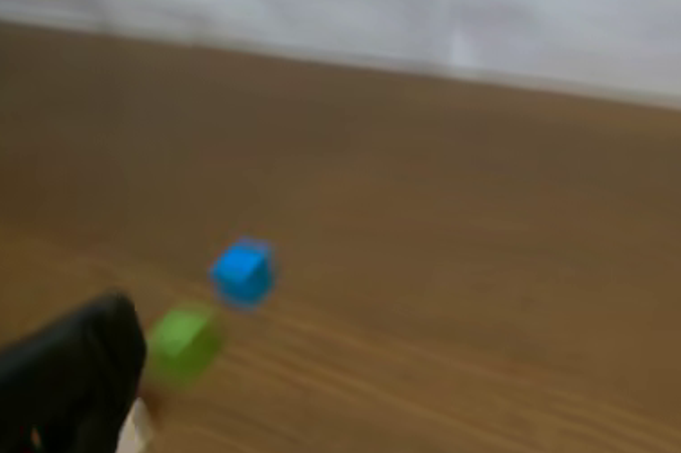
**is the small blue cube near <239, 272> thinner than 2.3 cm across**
no

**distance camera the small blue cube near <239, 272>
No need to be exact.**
roughly 38 cm

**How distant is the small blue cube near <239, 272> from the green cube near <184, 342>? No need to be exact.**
roughly 6 cm

